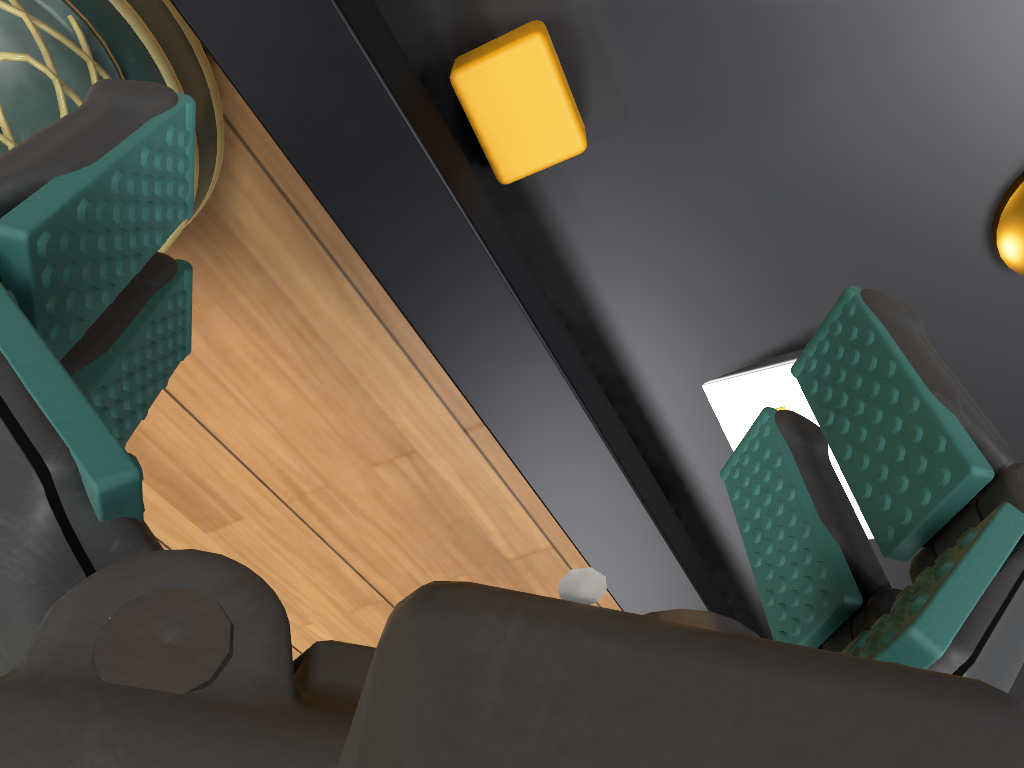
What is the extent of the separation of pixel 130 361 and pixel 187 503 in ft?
6.149

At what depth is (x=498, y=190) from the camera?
32.9cm

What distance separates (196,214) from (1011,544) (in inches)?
54.00

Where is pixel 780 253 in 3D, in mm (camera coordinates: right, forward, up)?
(127, 344, 62)

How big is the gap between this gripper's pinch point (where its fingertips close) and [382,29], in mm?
193

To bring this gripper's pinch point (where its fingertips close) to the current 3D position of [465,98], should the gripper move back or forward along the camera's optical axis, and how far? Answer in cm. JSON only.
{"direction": "forward", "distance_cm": 14.4}

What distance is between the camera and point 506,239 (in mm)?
329

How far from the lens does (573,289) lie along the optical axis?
360 mm

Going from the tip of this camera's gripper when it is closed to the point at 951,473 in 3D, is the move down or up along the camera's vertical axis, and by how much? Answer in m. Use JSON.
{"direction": "down", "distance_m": 0.025}

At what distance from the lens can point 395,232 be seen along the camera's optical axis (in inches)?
11.56

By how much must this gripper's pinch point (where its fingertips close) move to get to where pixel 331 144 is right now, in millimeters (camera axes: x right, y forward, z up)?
(-66, 137, 77)

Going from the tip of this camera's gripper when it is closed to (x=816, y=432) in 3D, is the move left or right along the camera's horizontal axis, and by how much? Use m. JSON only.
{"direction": "right", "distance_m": 0.062}

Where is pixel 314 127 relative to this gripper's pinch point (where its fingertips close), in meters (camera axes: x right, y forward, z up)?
(-0.072, 0.133, 0.082)

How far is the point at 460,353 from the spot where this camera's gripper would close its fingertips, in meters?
0.196

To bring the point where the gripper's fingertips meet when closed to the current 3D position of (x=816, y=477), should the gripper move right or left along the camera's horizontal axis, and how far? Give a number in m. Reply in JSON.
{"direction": "right", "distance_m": 0.057}

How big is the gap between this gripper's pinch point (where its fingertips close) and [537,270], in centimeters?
22.3

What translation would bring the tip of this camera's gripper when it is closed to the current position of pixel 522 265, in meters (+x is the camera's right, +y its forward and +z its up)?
(0.006, 0.202, 0.043)

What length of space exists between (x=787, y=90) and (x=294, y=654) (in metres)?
2.275

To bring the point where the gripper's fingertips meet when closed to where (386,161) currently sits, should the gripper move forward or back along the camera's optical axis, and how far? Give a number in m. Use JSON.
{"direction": "forward", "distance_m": 0.140}

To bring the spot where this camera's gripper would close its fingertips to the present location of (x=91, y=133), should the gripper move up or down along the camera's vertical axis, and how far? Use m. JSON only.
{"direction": "up", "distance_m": 0.019}
